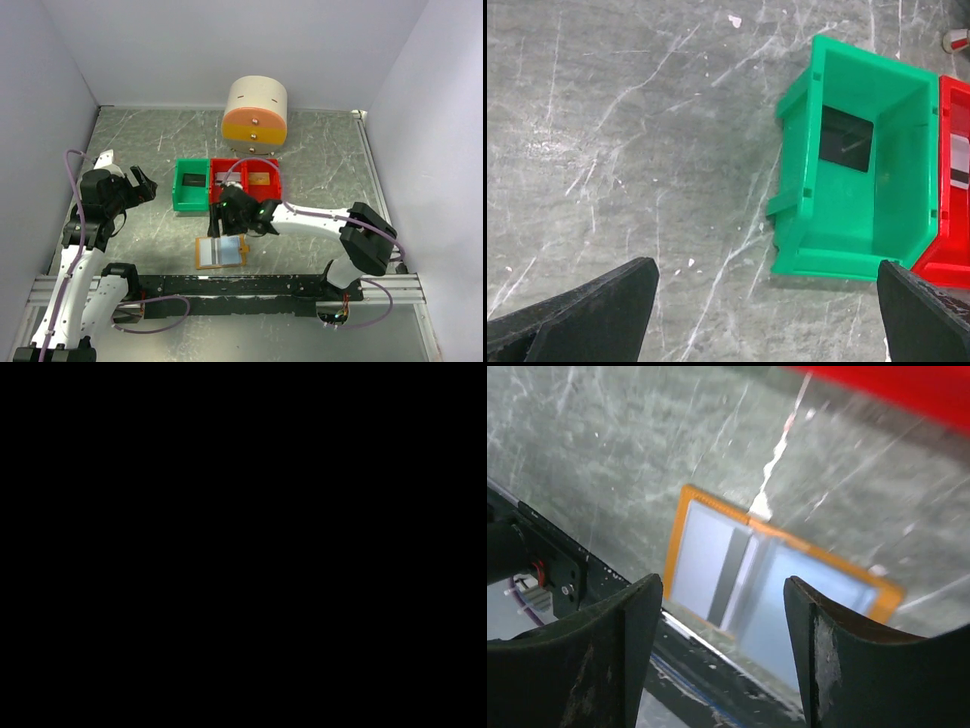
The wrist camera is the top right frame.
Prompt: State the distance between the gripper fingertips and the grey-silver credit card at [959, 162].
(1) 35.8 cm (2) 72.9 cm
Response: (1)

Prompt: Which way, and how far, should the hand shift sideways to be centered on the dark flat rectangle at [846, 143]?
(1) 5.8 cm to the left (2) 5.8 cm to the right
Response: (2)

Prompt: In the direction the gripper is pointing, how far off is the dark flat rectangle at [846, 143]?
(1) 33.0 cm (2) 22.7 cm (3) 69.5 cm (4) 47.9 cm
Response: (2)

